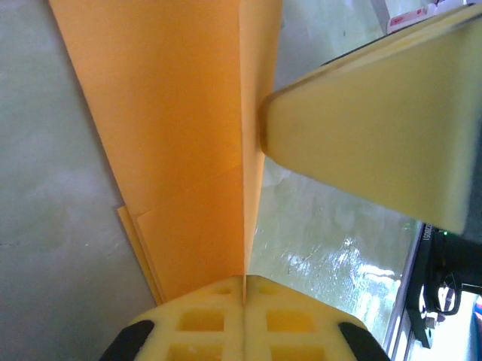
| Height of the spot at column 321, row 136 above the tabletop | 4cm |
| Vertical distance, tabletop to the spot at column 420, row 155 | 6cm |
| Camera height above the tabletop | 7cm |
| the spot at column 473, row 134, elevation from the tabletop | 7cm |
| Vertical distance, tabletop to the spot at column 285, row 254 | 0cm |
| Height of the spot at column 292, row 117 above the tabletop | 4cm |
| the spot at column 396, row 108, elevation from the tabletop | 6cm |
